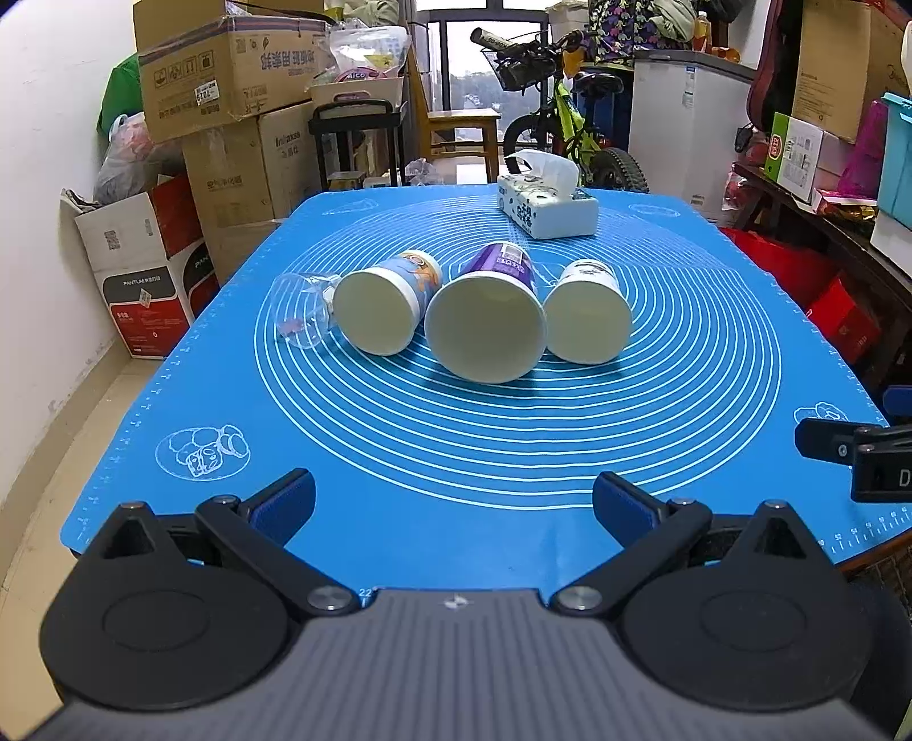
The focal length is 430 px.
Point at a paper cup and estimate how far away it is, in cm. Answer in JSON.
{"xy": [485, 320], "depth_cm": 27.0}
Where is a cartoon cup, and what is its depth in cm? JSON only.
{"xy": [587, 312], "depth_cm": 28.8}
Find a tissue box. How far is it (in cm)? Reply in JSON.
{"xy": [533, 204], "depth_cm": 46.1}
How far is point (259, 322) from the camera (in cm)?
37.1
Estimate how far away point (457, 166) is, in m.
2.477
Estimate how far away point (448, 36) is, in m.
2.319
